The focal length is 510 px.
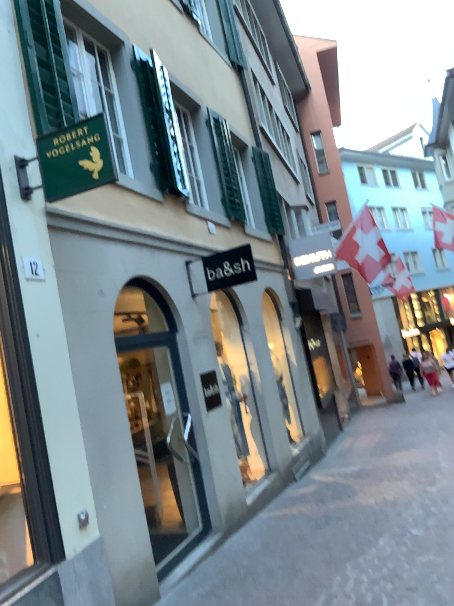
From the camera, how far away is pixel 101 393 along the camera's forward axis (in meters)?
3.83

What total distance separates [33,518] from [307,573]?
2.07 meters

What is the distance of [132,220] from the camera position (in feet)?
15.5

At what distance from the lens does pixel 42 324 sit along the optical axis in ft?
11.0

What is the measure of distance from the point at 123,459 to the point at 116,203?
2282 millimetres

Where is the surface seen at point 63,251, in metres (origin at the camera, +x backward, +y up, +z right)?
(-3.78, 0.34, -1.20)

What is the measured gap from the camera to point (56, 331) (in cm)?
348

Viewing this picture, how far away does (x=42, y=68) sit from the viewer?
398 cm

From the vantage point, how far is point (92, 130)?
3.39 meters

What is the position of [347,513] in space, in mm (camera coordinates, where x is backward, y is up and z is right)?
(-4945, -2104, 1180)

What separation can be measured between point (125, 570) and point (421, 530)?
7.97 feet

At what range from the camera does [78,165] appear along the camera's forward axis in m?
3.34

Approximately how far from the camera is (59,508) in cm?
314

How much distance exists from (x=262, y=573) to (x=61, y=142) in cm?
352

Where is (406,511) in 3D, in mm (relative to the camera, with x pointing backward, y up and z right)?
(-4730, -1990, 1677)

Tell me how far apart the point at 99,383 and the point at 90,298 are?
665 mm

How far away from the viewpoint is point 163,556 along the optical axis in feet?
14.4
